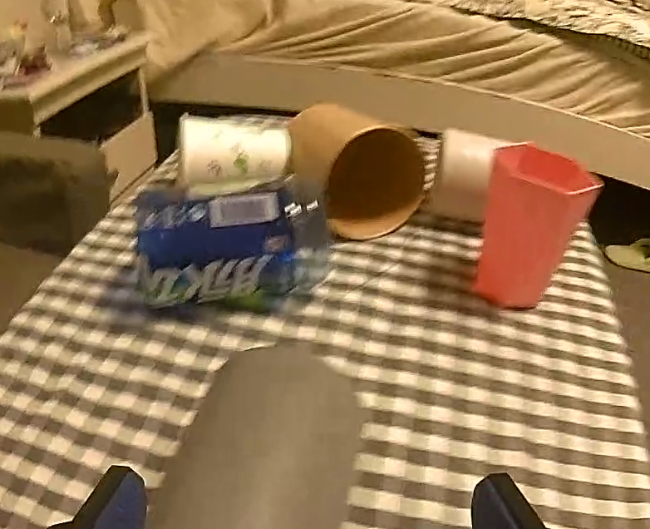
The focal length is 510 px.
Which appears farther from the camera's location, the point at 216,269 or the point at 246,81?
the point at 246,81

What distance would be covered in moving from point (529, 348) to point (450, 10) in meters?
1.081

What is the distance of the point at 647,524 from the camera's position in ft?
0.649

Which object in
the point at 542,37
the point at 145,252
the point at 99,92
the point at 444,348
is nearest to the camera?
the point at 145,252

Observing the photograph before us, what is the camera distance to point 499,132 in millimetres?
1201

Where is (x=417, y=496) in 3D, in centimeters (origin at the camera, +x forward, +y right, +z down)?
(21.6, 4.4, 10.6)

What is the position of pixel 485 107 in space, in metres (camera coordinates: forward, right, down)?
(1.179, 0.389, -0.392)

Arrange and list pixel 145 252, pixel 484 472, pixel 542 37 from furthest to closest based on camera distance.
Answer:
pixel 542 37
pixel 145 252
pixel 484 472

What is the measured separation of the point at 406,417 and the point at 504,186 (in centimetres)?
14.6

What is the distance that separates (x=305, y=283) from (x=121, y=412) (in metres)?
0.128

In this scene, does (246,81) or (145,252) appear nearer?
(145,252)

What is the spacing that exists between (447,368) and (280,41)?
3.812 feet

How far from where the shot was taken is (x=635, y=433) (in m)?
0.245

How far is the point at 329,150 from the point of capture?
13.26 inches

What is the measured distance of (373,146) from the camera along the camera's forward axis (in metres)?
0.398

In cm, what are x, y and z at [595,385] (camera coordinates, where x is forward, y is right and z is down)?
(27.5, 16.6, 6.8)

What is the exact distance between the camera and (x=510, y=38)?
3.592ft

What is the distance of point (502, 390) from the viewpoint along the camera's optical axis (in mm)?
270

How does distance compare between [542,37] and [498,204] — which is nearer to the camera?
[498,204]

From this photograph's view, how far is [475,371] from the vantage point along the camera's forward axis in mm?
281

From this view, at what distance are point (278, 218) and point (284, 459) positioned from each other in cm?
15.1

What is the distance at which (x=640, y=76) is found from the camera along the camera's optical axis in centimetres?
104.1

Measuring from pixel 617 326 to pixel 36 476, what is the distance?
0.373 meters
